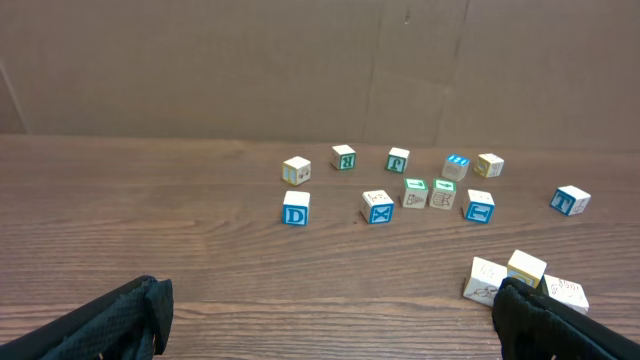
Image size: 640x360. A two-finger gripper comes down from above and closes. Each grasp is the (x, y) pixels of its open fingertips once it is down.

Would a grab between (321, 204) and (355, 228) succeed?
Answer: No

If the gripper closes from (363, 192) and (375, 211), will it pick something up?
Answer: No

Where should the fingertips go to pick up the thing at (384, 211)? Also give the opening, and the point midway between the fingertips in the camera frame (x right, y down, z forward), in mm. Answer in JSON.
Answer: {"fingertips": [[348, 217], [400, 207]], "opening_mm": 76, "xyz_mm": [69, 41, 417]}

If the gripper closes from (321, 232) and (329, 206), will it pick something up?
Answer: No

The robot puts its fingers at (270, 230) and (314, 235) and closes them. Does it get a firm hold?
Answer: No

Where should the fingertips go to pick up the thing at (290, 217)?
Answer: [[276, 212], [317, 216]]

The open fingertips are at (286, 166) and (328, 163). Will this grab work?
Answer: No

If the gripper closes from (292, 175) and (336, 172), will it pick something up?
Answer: No

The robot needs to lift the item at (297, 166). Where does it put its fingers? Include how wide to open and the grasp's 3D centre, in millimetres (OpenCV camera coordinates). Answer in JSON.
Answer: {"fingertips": [[272, 179], [320, 175]], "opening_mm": 73, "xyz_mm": [-36, -5, 484]}

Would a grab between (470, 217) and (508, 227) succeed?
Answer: No

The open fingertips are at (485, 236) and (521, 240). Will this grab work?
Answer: No

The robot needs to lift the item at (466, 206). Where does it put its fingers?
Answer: [[454, 216], [495, 206]]

